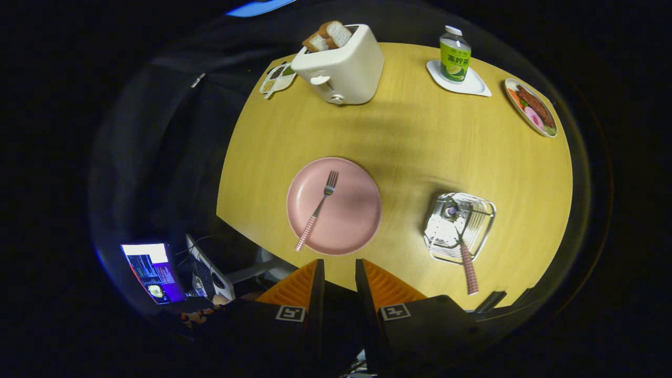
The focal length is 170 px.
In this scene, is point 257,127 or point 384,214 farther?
point 257,127

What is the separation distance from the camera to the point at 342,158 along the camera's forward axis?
1.075ft

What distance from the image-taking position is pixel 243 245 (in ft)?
3.690

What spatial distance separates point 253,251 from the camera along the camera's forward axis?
1177mm

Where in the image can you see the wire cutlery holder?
[459, 227]

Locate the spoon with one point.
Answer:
(464, 247)

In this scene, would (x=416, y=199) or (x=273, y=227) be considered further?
(x=273, y=227)

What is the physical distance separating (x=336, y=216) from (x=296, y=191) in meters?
0.111

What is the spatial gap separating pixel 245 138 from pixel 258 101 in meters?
0.173

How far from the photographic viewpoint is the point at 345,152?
0.350 m

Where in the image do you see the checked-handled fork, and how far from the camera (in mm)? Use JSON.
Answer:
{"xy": [317, 210], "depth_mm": 359}

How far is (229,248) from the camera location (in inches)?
39.73

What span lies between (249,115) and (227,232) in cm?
93.7

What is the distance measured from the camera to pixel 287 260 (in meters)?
0.420

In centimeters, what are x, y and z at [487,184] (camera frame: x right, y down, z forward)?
(27.4, -2.5, 23.1)

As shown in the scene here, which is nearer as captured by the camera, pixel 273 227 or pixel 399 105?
pixel 399 105

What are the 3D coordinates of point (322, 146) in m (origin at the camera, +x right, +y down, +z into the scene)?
(-0.039, -0.127, 0.371)

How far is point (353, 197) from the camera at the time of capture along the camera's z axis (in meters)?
0.336

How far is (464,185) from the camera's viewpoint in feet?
0.832

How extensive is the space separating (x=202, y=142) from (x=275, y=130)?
0.674 m
